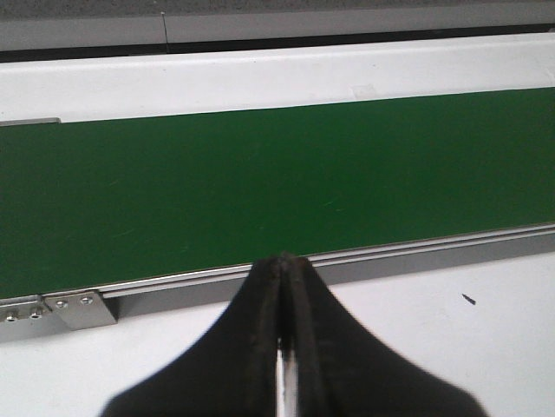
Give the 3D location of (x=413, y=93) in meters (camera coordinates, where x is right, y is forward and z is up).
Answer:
(0.164, 0.519, 0.116)

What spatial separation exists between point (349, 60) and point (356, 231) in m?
0.291

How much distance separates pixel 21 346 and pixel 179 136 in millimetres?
200

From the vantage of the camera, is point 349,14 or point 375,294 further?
point 349,14

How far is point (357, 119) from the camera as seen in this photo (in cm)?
39.3

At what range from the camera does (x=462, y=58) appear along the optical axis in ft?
1.856

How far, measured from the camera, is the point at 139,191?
328 mm

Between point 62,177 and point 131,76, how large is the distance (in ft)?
0.652

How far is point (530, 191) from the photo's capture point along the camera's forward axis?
363mm

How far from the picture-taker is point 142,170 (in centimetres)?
33.9

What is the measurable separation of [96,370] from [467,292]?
314 mm

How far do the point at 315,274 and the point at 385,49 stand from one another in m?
0.514

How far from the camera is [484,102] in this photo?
42.1 cm

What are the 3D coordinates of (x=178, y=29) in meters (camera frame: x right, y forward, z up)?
(-0.117, 0.499, 0.187)

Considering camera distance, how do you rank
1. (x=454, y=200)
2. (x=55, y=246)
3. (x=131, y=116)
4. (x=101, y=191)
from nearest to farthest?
(x=55, y=246), (x=101, y=191), (x=454, y=200), (x=131, y=116)

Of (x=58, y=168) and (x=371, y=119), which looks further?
(x=371, y=119)

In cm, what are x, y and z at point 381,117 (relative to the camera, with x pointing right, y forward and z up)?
(9.6, 39.8, 6.7)

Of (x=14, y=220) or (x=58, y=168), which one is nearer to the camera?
(x=14, y=220)

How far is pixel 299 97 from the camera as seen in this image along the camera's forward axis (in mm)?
496

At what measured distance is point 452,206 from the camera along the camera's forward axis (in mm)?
349

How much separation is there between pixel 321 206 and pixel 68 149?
0.207 meters

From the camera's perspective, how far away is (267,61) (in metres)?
0.525

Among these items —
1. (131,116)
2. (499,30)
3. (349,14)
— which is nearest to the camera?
(131,116)
